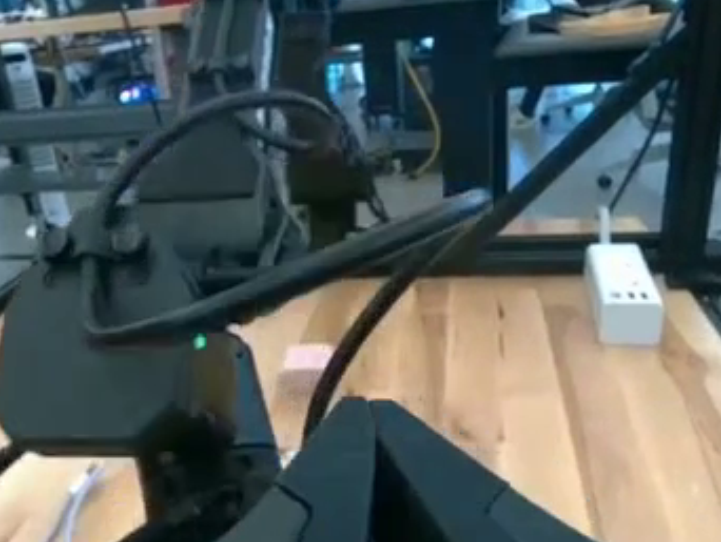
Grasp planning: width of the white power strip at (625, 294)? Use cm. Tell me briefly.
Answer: Best guess: 5.4 centimeters.
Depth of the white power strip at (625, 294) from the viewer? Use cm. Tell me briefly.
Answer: 56.7 centimeters or so.
